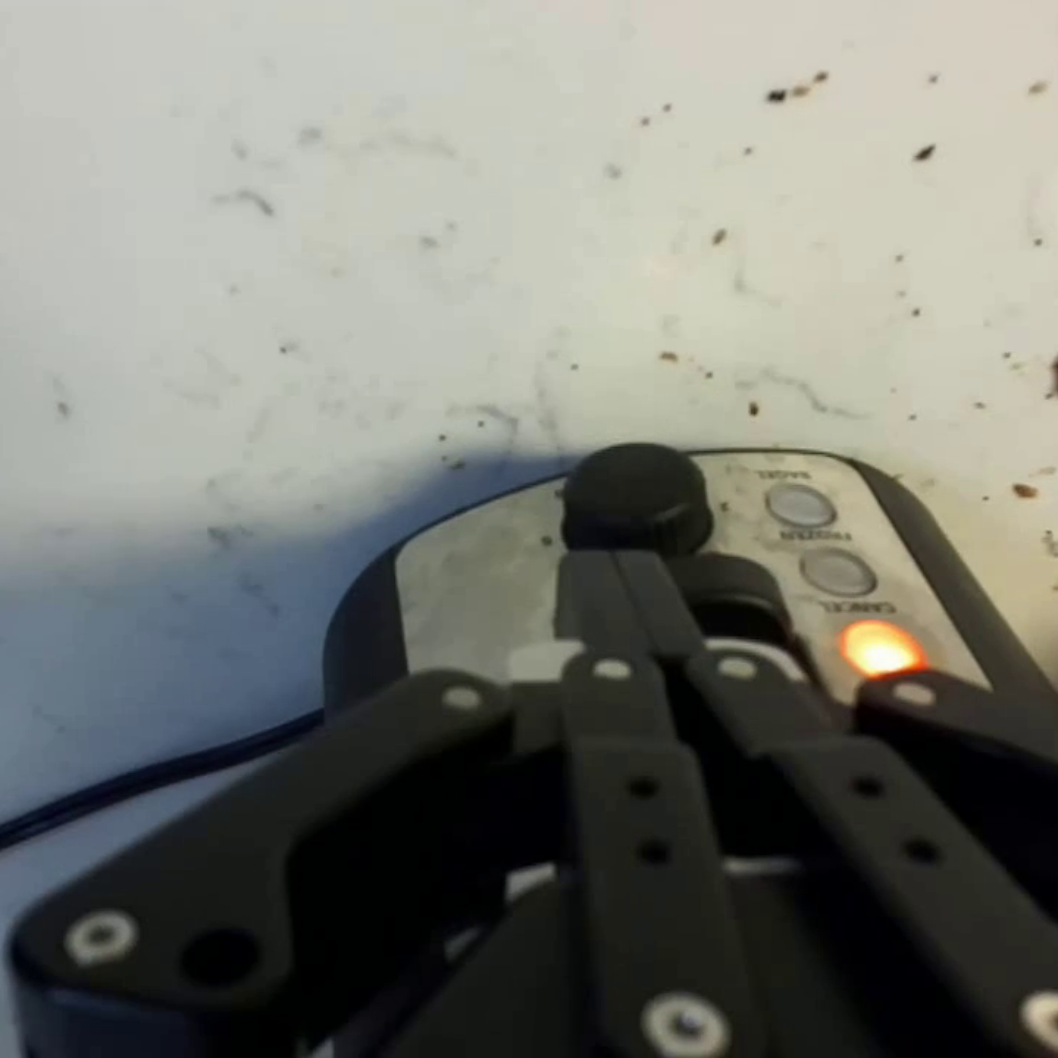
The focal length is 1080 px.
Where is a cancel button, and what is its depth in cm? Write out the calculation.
Pixel: (880, 648)
Edges: (840, 653), (915, 640)
Span in pixels = √((915 − 840)² + (653 − 640)²) = 76 px
Actual span ≈ 1.3 cm
Depth = focal length × actual span / span in pixels = 1080 × 1.3 / 76 = 18.5 cm
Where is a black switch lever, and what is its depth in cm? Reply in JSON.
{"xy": [739, 592], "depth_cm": 18.7}
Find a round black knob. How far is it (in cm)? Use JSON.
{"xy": [638, 494], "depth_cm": 19.8}
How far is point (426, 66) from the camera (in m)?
0.196
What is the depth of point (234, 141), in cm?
20.1
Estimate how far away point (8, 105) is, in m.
0.194
